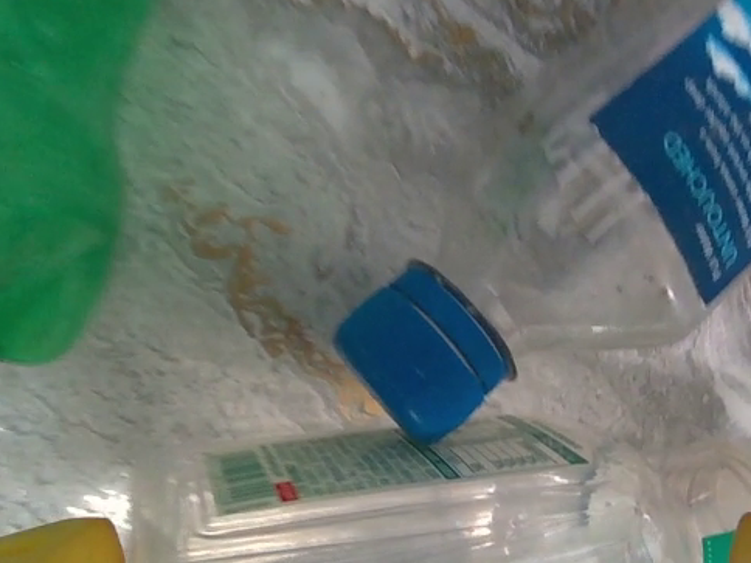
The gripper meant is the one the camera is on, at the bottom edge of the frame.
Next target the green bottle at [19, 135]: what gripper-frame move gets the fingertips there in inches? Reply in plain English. The fingertips will meet the green bottle at [19, 135] after a gripper-frame move of 3.0 inches left, 2.1 inches up and 1.9 inches forward.
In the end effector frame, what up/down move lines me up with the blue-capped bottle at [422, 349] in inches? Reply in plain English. In the eye-in-hand camera, the up/down gap between the gripper's aim and the blue-capped bottle at [422, 349] is 0.8 inches up.
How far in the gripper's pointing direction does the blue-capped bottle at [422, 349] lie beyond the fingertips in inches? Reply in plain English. The along-axis distance from the fingertips to the blue-capped bottle at [422, 349] works out to 1.0 inches.
